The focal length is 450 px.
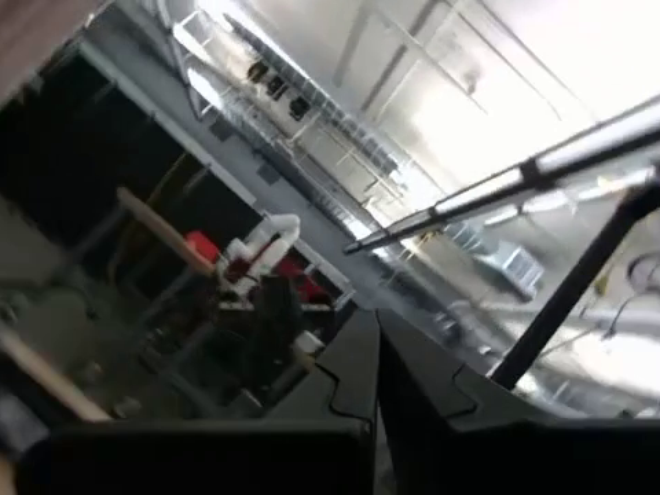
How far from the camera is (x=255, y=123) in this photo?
4632mm

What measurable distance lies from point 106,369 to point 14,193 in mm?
2362

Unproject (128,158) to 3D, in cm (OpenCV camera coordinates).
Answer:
(-202.7, -89.3, 451.7)

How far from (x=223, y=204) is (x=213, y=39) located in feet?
5.184

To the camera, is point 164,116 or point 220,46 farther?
point 164,116

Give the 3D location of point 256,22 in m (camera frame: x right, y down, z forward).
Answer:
(-0.577, -1.769, 3.513)

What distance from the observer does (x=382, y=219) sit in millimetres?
4743

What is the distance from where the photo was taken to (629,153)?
154.1 cm

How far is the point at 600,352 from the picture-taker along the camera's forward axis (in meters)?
4.015

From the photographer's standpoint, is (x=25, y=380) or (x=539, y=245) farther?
(x=539, y=245)

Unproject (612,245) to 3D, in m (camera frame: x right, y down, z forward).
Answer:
(0.559, -0.004, 0.861)

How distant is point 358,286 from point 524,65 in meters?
3.107

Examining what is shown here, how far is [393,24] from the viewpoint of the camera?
2.649 meters

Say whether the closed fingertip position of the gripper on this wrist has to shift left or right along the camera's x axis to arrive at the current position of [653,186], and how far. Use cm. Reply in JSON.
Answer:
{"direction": "right", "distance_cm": 61.6}

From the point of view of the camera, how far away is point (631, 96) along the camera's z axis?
207.8cm

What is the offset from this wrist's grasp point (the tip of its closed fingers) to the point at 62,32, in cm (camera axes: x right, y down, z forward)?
(-79.6, -65.1, 120.5)

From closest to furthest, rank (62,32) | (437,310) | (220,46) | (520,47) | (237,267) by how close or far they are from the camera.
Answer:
(62,32) < (520,47) < (237,267) < (220,46) < (437,310)

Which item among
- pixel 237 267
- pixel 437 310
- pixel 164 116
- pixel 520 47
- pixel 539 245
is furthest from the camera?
pixel 437 310

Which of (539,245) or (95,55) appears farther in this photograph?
(95,55)

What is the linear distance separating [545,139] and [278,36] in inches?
86.74

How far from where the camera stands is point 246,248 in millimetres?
2889

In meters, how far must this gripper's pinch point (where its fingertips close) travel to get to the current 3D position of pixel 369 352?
0.030

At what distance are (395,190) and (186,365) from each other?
2.566 meters

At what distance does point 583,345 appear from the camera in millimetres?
4179

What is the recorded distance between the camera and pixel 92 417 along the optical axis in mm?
810

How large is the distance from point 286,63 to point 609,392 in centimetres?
419.6

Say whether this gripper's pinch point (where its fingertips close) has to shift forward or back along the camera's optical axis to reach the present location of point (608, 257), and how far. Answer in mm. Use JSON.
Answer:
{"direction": "forward", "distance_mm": 752}
